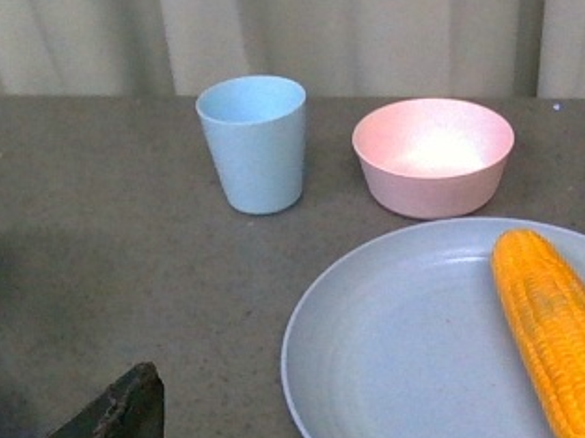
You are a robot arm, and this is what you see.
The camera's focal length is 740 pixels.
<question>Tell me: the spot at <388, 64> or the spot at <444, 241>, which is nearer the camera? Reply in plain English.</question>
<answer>In the comparison between the spot at <388, 64> and the spot at <444, 241>, the closer to the camera is the spot at <444, 241>.</answer>
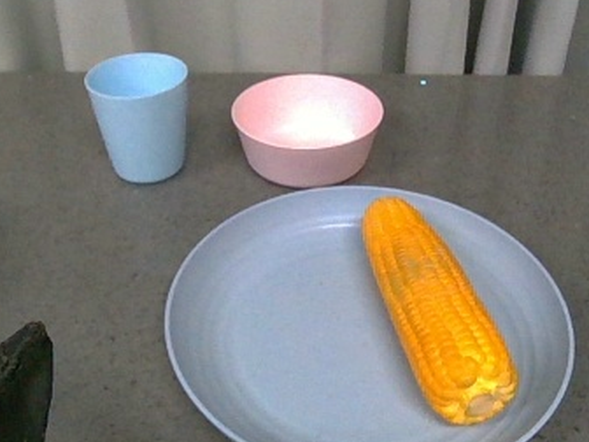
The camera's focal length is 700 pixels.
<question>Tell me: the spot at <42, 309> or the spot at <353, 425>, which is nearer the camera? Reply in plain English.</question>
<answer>In the comparison between the spot at <42, 309> and the spot at <353, 425>, the closer to the camera is the spot at <353, 425>.</answer>
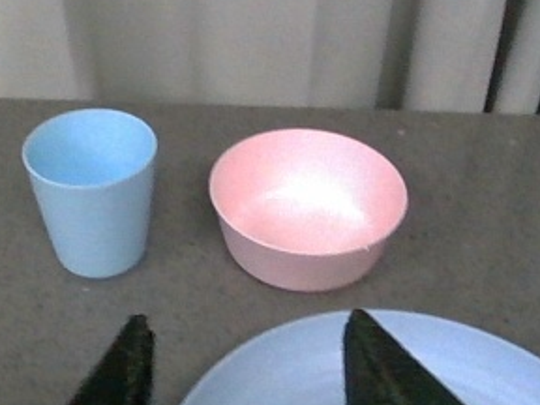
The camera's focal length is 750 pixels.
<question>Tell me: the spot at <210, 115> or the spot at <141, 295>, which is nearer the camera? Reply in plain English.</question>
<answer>In the comparison between the spot at <210, 115> and the spot at <141, 295>, the closer to the camera is the spot at <141, 295>.</answer>
